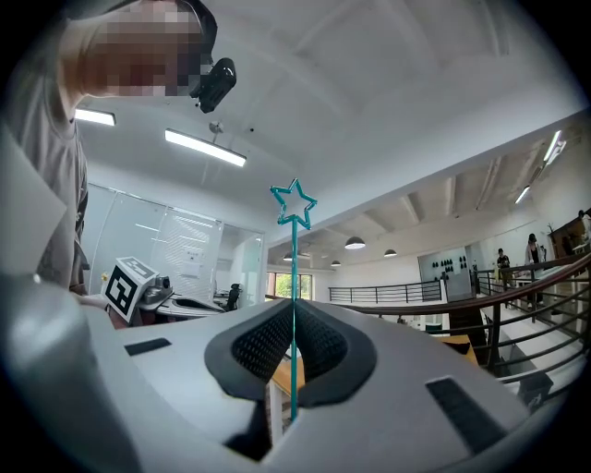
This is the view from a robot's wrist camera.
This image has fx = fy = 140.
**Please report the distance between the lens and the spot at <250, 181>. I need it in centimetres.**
318

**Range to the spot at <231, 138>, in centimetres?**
215

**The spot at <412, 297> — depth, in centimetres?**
481

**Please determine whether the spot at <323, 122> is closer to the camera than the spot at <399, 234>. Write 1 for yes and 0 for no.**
1

